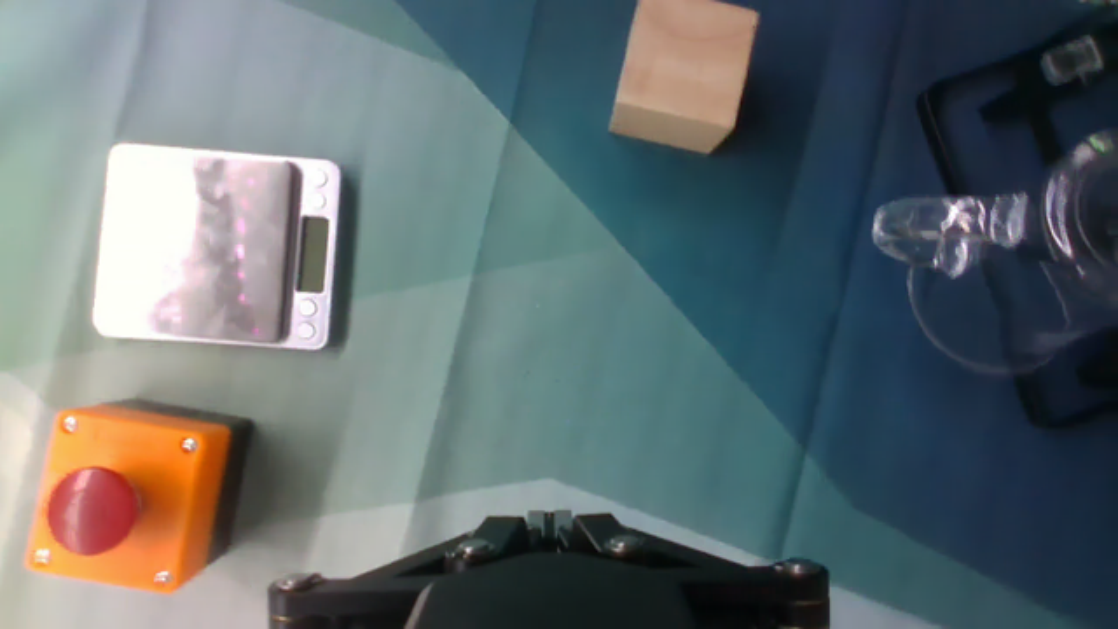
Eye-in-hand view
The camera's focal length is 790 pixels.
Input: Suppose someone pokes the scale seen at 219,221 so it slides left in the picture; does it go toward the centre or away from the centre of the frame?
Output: away from the centre
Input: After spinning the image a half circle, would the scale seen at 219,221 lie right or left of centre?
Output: right
